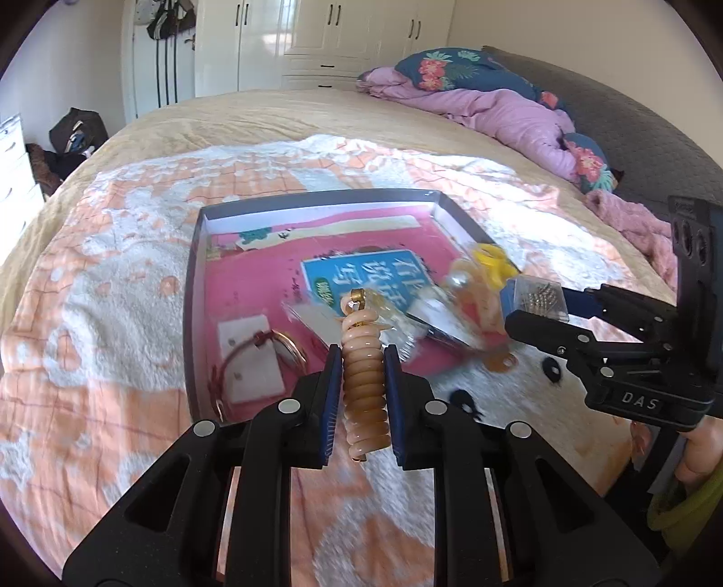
Q: Could you work out the distance between the purple quilt @ (x=497, y=113) and the blue printed card @ (x=366, y=280)?
A: approximately 1130 millimetres
Q: Calculate the distance from the point at (x=227, y=315) to the point at (x=180, y=310).
A: approximately 49 millimetres
Q: What distance is the point at (x=488, y=91) from the camera at?
A: approximately 916 millimetres
Q: Is the purple quilt @ (x=497, y=113) less than 2100 millimetres away from where the picture was taken?
A: yep
Q: Find the real distance, not the image one, between the point at (x=218, y=130) and the point at (x=488, y=91).
A: approximately 1105 millimetres
Q: camera to the point at (x=218, y=130) distance pls
A: approximately 575 millimetres
Q: depth check: the point at (x=332, y=52) beyond the blue printed card @ (x=366, y=280)?
A: yep
Q: Distance of the point at (x=180, y=310) from the lens?
A: approximately 207 millimetres
